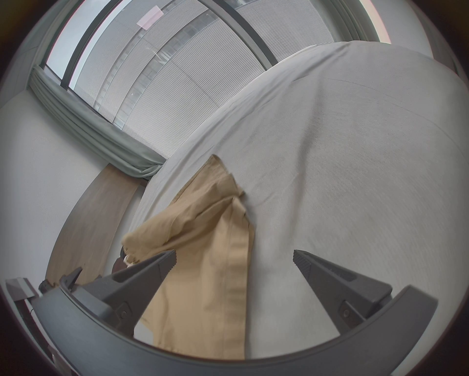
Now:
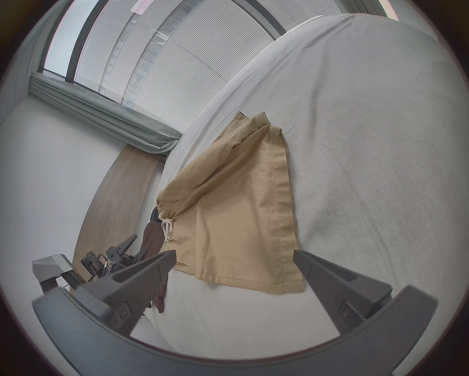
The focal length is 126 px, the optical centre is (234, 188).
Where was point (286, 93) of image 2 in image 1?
[268, 138]
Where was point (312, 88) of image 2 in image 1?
[301, 137]
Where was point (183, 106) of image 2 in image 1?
[169, 131]
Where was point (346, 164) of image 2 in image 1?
hidden
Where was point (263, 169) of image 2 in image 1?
[220, 263]
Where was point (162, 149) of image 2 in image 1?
[143, 173]
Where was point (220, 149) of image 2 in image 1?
[171, 222]
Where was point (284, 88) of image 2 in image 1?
[267, 131]
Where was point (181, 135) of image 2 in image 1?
[164, 161]
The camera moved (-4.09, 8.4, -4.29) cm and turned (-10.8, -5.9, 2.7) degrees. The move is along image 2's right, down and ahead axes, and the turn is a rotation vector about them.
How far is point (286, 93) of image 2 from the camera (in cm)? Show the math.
Same point in image 1: (268, 138)
Lens distortion: too large to triangulate
Depth ≈ 24.2 cm
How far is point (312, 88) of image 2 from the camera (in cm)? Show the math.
Same point in image 1: (301, 137)
Lens distortion: too large to triangulate
Depth ≈ 18.6 cm
